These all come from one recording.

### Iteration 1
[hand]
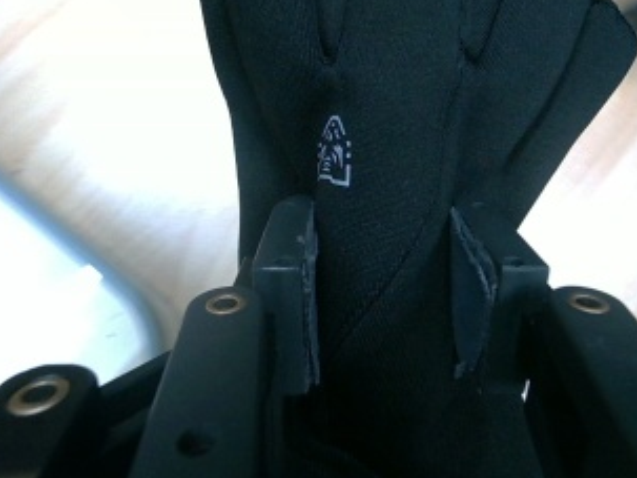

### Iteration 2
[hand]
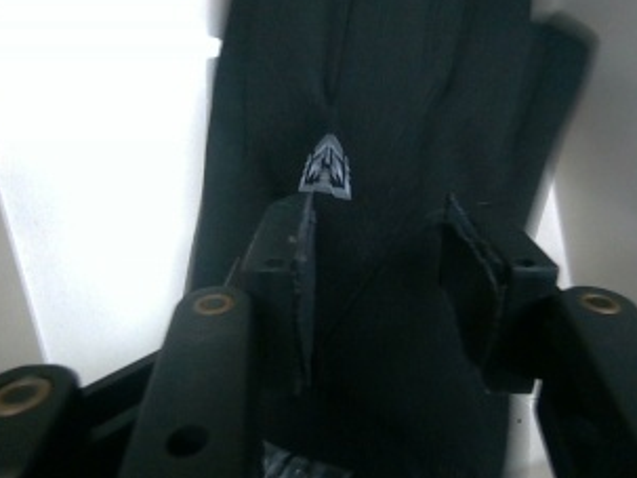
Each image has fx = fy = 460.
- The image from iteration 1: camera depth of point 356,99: 0.090 m.
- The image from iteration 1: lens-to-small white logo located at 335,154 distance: 0.093 m.
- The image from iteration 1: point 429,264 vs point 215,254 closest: Point 429,264.
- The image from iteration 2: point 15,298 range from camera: 0.144 m.
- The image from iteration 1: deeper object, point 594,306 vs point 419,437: Point 419,437.
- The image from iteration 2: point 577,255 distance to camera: 0.161 m.
